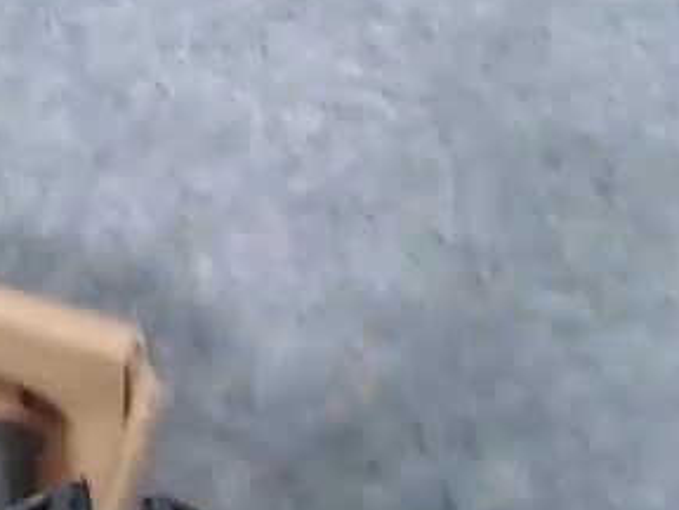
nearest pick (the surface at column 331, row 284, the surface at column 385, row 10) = surface at column 331, row 284
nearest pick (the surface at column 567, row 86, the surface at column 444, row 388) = surface at column 444, row 388
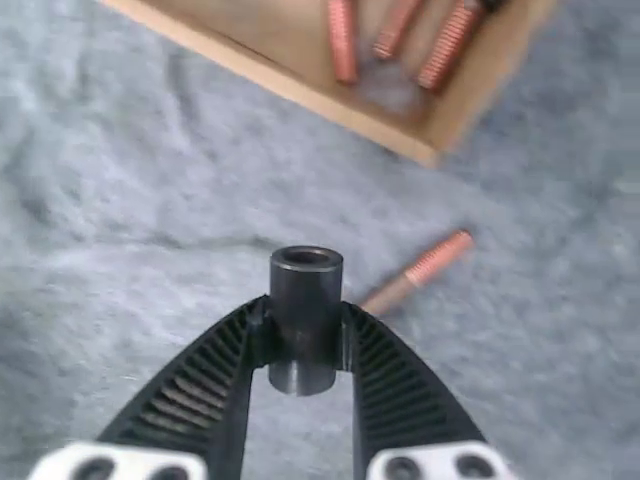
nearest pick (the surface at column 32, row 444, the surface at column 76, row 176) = surface at column 76, row 176
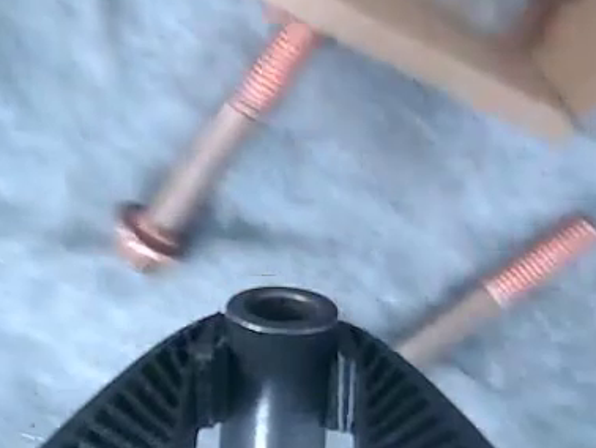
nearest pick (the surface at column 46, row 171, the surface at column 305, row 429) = surface at column 305, row 429
